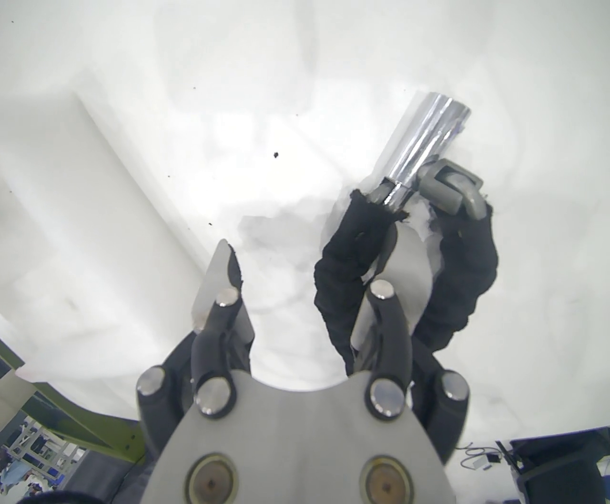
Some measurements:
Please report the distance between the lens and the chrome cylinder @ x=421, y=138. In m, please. 0.090
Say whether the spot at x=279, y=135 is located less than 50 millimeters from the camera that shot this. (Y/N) N
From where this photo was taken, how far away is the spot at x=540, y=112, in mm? 87
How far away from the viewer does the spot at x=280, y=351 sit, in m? 0.193
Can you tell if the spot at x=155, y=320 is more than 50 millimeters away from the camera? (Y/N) Y
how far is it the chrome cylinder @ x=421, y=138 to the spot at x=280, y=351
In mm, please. 182
